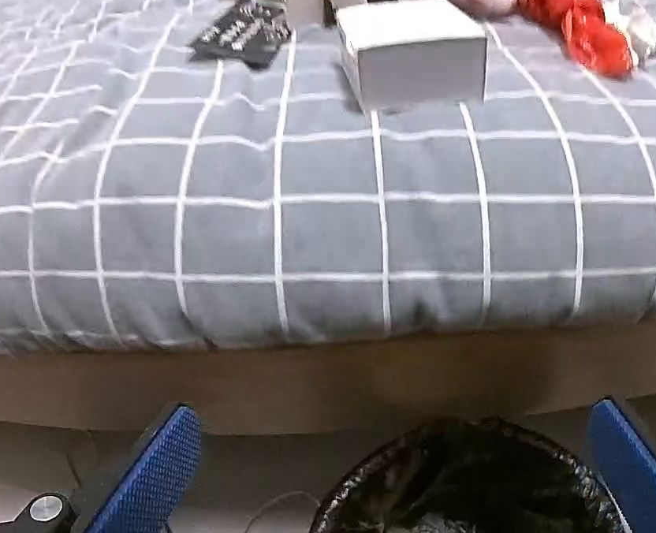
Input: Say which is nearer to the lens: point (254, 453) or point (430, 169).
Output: Point (430, 169)
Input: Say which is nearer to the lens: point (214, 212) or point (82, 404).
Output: Point (214, 212)
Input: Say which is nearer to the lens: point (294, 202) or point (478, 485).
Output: Point (294, 202)
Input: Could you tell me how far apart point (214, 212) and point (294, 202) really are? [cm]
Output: 3.8cm
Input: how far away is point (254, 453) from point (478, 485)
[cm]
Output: 33.5cm
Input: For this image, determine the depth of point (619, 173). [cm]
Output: 21.4cm
